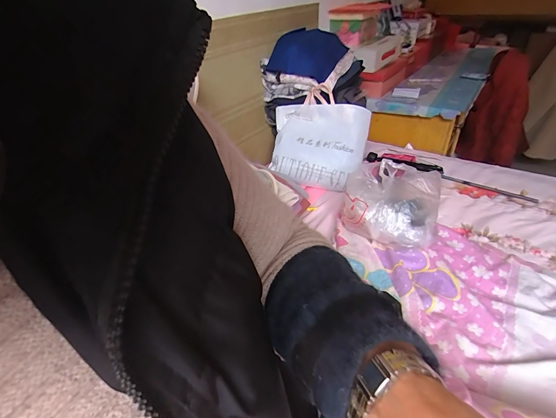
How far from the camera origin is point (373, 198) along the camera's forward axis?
0.739m

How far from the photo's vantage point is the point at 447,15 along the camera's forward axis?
6.725ft

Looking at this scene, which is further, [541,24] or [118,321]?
[541,24]

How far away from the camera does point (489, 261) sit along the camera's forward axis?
707mm

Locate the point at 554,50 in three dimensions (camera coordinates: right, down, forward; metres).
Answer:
(1.532, -0.875, 1.723)

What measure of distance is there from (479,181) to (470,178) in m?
0.029

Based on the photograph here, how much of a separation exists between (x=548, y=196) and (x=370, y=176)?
0.587 m

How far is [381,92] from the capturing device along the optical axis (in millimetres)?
1375

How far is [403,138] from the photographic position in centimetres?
134.9

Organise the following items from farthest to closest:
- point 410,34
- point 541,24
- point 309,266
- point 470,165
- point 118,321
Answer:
point 541,24 > point 410,34 > point 470,165 > point 309,266 > point 118,321

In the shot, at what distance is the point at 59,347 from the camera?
0.112 meters

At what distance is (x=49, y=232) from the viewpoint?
95 mm

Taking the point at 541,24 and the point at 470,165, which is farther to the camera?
the point at 541,24

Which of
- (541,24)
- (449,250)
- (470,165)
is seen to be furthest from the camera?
(541,24)

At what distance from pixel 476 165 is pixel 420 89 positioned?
0.453 m

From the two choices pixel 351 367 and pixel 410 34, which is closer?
pixel 351 367

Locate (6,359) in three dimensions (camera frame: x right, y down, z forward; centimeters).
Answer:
(-9.1, 5.0, 10.4)

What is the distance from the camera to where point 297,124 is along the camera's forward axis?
1.057 metres

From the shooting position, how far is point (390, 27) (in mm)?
1832

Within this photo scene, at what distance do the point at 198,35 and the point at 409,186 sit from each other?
703mm

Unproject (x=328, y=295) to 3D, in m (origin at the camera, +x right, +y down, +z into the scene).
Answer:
(0.034, 0.057, 0.206)

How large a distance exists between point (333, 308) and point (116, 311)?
0.459ft

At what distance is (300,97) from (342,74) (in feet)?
0.541
